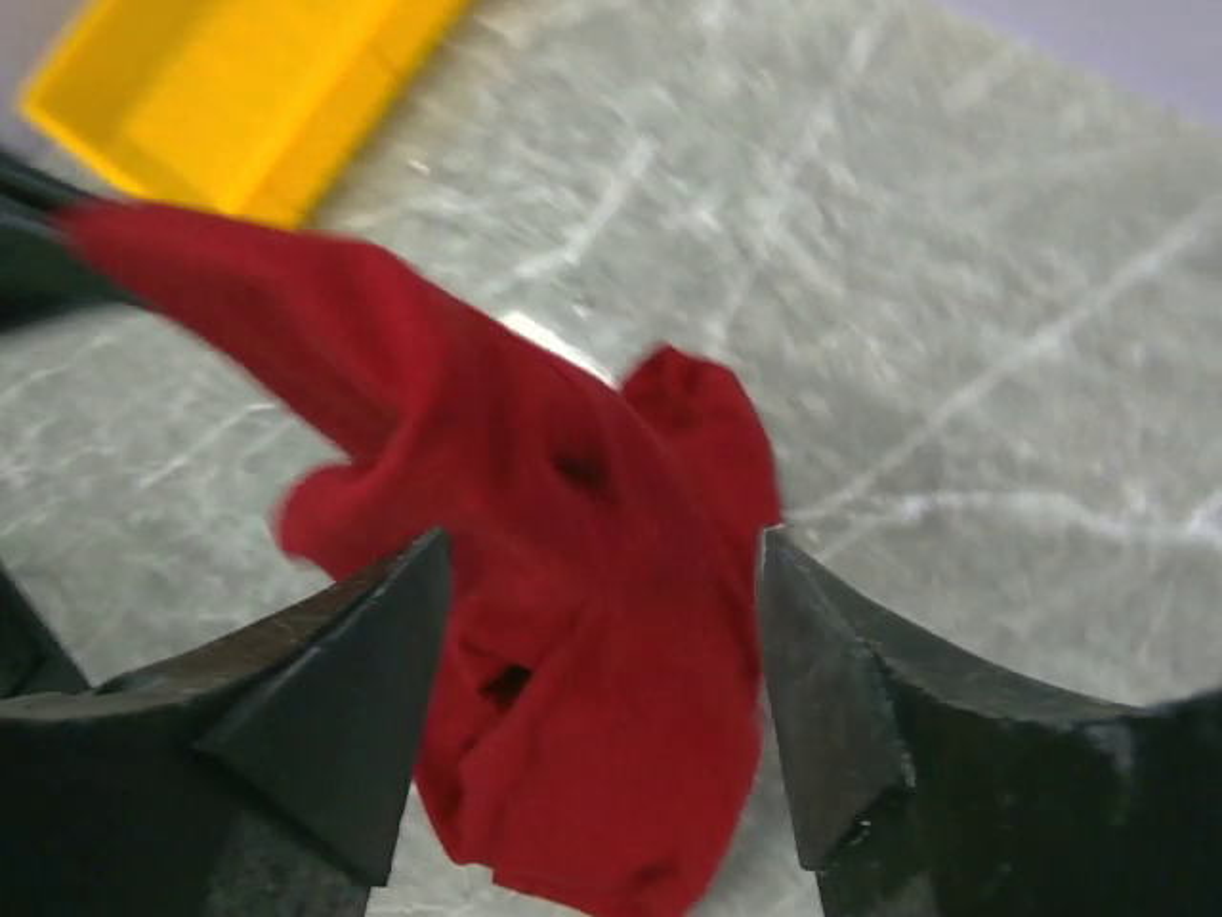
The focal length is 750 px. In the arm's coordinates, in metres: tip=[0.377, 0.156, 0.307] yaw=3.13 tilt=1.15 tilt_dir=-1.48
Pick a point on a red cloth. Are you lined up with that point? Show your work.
Red cloth: at (592, 749)
Going straight down, the gripper lands at: (737, 612)
Error right in the picture ≈ -0.072 m
Error up in the picture ≈ -0.067 m
Picture right, in the arm's axes = (cos(yaw), sin(yaw)) = (cos(3.13), sin(3.13)) = (-1.000, 0.012)
Picture up, in the arm's axes = (-sin(yaw), cos(yaw)) = (-0.012, -1.000)
Move = error right * picture right + error up * picture up = -0.072 * (-1.000, 0.012) + (-0.067) * (-0.012, -1.000) = (0.073, 0.066) m
Goal = tip + move = (0.377, 0.156) + (0.073, 0.066) = (0.450, 0.222) m
Length of the move = sqrt(0.073^2 + 0.066^2) = 0.098 m
Lined up (within 0.02 m)? 0.098 >= 0.02, so no
